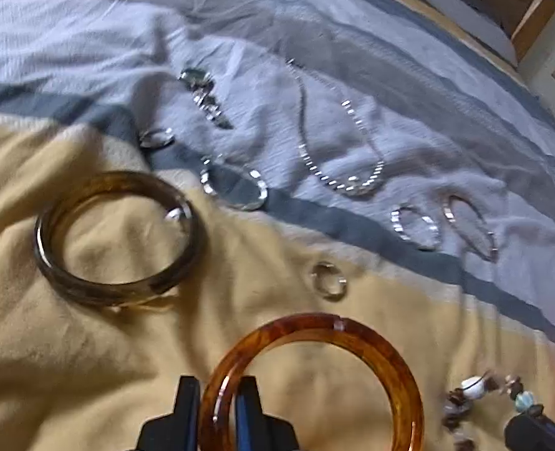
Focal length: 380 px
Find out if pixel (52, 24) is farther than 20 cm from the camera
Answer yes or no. yes
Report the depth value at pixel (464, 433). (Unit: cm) 16.3 cm
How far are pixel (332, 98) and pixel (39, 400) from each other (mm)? 309 mm
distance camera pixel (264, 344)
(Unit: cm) 11.7 cm
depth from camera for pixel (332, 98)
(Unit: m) 0.324 m
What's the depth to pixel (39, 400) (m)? 0.107 m
